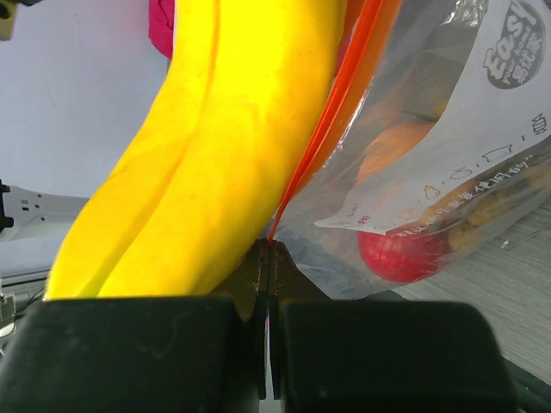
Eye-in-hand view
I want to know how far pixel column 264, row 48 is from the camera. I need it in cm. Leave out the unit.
10.3

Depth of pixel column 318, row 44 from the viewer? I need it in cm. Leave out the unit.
10.0

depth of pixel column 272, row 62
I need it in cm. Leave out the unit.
10.2

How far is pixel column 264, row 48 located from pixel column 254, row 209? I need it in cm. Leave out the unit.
5.0

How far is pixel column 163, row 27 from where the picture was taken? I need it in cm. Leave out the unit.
69.7

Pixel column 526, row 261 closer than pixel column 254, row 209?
No.

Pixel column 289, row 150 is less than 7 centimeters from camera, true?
No.

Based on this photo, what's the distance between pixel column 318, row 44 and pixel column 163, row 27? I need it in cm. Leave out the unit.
72.3

